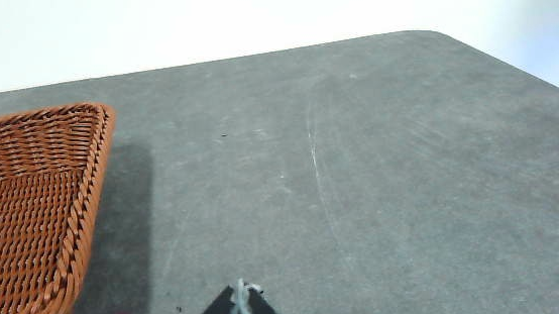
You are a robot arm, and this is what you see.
How far does the hand have to reach forward to get level with the basket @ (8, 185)?
28.1 cm
The gripper needs to line up with the basket; what side-to-side move does that take?
21.4 cm left
